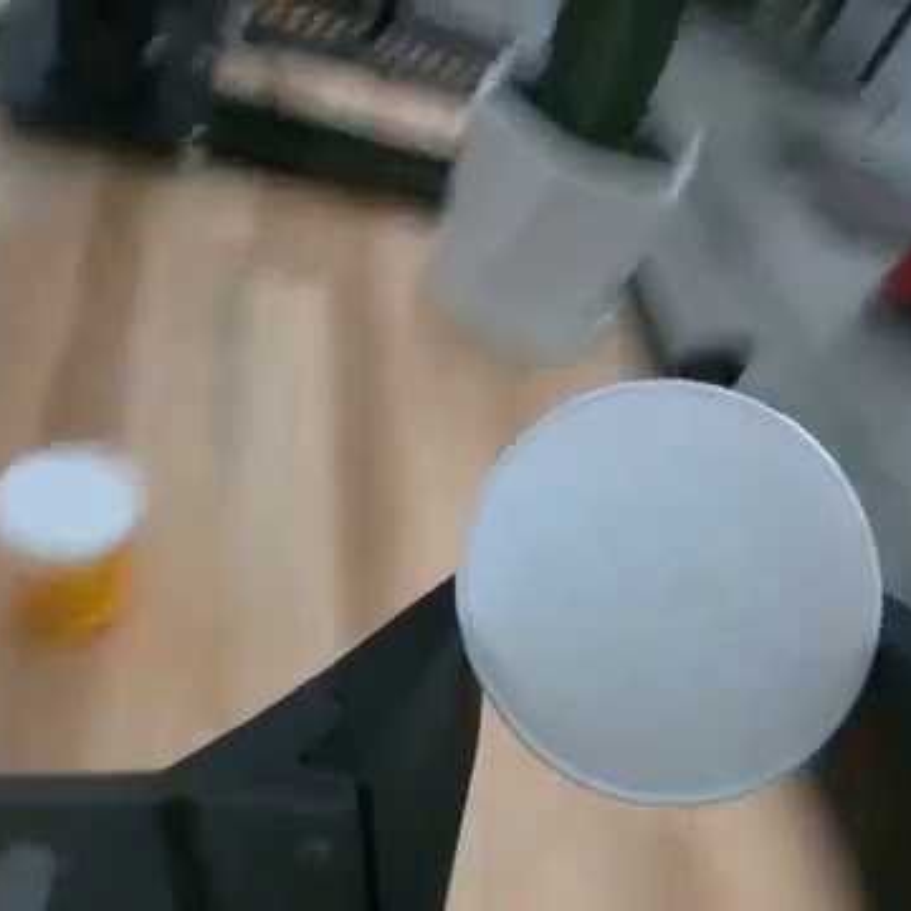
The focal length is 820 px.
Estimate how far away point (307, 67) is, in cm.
67.8
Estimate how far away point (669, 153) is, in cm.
49.9
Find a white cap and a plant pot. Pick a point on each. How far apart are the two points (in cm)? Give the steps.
White cap: pixel (669, 580), depth ≈ 8.8 cm
Plant pot: pixel (563, 203), depth ≈ 46.3 cm
Gap in the image plane ≈ 15.7 cm
Depth gap = 46.3 − 8.8 = 37.5 cm
Straight-line distance = √(gap in the image plane² + depth gap²) = √(15.7² + 37.5²) = 40.7 cm
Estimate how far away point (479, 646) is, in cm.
9.0
